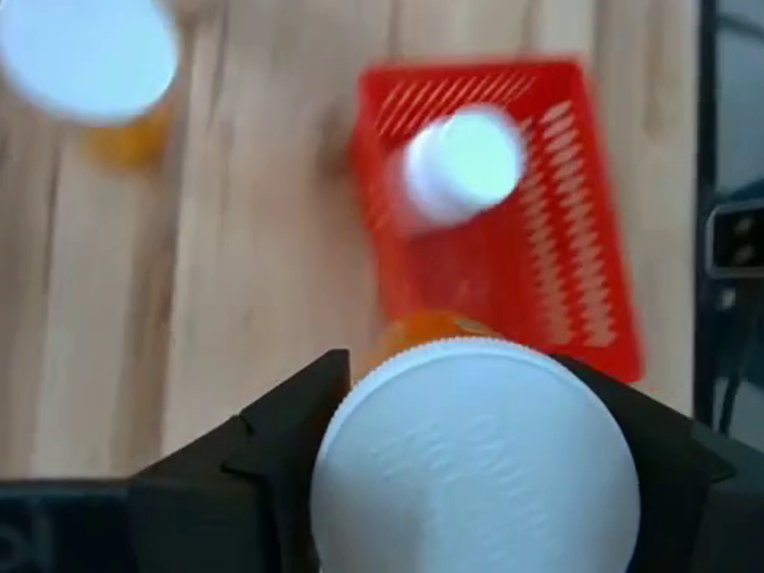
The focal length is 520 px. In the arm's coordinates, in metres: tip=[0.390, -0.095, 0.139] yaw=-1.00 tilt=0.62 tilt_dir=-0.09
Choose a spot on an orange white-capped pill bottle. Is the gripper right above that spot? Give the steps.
Orange white-capped pill bottle: at (476, 462)
Going straight down, the gripper lands at: (310, 368)
Error right in the image: about -0.018 m, after correcting for the viewing angle (in raw pixels, the point is right of the landing spot)
Error up in the image: about -0.008 m
Image right, in the arm's axes = (cos(yaw), sin(yaw)) = (cos(-1.00), sin(-1.00)) = (0.540, -0.841)
Image up, in the arm's axes = (-sin(yaw), cos(yaw)) = (0.841, 0.540)
Move = error right * image right + error up * image up = -0.018 * (0.540, -0.841) + (-0.008) * (0.841, 0.540) = (-0.016, 0.011) m
Target = tip + move = (0.390, -0.095) + (-0.016, 0.011) = (0.374, -0.084) m
Distance to move = sqrt((-0.016)^2 + 0.011^2) = 0.019 m
Lined up (within 0.02 m)? 0.019 < 0.02, so yes
